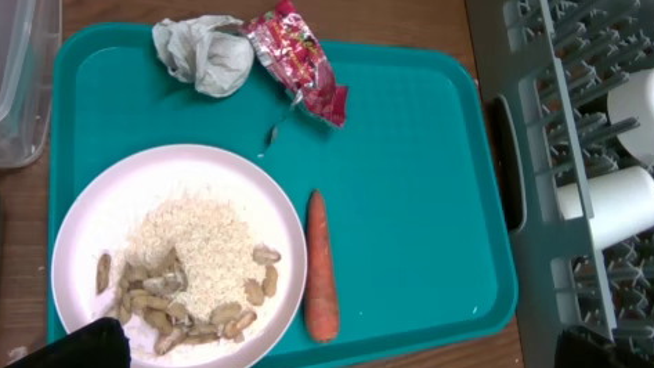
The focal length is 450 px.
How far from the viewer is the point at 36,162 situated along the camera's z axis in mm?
353

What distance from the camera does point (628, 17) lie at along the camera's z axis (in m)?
0.598

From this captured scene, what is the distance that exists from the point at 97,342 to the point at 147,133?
325 mm

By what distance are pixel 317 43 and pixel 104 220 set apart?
0.244 metres

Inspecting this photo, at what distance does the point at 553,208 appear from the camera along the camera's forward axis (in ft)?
1.432

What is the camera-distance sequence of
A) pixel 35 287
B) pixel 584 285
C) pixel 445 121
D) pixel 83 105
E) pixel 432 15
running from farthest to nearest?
pixel 432 15 → pixel 445 121 → pixel 584 285 → pixel 83 105 → pixel 35 287

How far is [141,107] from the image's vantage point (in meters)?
0.387

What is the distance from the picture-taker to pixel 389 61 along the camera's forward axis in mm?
484

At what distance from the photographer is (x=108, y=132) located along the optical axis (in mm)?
374

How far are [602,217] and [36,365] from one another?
1.481 ft

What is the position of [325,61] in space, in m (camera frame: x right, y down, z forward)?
(-0.001, -0.118, 0.433)

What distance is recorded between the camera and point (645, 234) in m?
0.525

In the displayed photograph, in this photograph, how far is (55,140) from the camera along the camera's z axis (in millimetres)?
348

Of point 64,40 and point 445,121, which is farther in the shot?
point 445,121

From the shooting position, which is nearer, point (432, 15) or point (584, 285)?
point (584, 285)

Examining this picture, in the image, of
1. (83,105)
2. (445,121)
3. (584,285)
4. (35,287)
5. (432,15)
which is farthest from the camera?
(432,15)

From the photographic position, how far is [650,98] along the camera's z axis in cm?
48.2

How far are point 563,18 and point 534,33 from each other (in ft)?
0.432

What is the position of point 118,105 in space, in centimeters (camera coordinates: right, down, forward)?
(-17.5, -6.6, 38.2)

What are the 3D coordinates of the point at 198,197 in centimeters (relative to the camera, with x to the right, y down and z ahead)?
(-10.6, 1.1, 37.6)

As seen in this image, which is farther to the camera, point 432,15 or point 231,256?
point 432,15

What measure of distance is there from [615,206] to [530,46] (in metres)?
0.183

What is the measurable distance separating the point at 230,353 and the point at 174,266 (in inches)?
3.20
